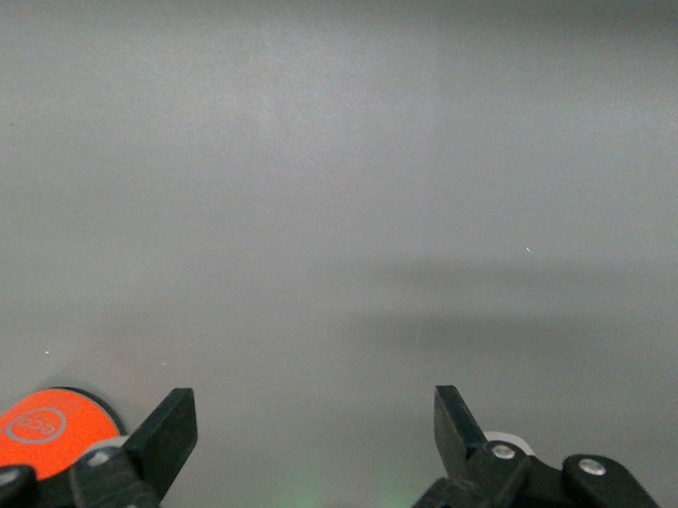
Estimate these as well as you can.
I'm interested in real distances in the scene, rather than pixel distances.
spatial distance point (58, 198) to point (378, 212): 447 mm
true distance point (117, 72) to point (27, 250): 290 mm
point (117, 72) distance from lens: 526 mm
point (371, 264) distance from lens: 564 mm
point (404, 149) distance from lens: 527 mm
